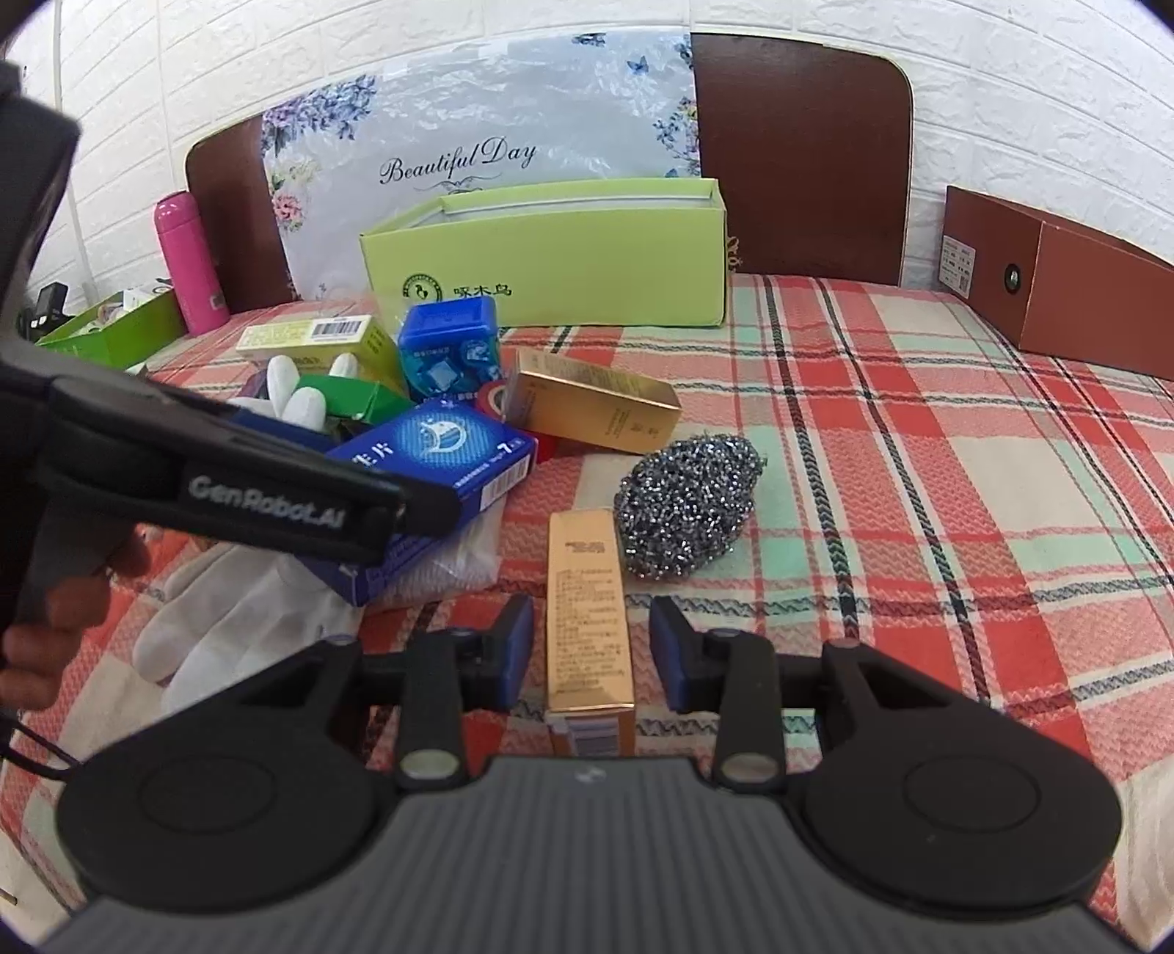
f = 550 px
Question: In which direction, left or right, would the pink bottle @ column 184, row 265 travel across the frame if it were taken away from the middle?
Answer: left

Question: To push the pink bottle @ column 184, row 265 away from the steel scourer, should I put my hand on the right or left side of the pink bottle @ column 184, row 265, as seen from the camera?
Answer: right

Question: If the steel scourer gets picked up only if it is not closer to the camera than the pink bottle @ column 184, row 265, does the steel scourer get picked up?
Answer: no

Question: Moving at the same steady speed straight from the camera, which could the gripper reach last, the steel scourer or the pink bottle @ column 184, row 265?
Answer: the pink bottle

